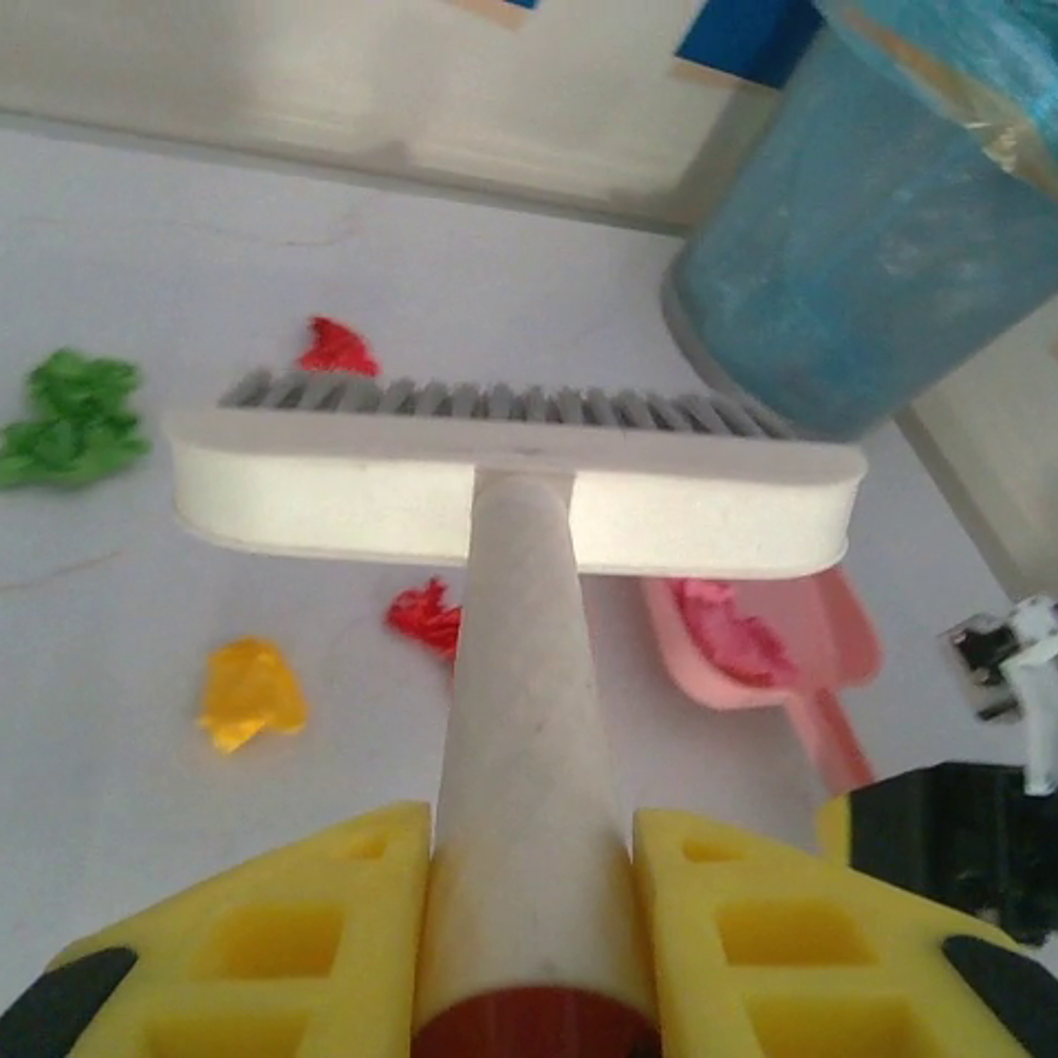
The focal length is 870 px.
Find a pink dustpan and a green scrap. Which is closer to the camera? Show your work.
Pink dustpan: at (748, 644), depth ≈ 43.0 cm
Green scrap: at (80, 439), depth ≈ 37.2 cm
Depths: 37.2 < 43.0
Closer to the camera: green scrap
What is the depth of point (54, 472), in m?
0.365
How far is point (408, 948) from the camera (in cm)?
7.0
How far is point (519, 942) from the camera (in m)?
0.073
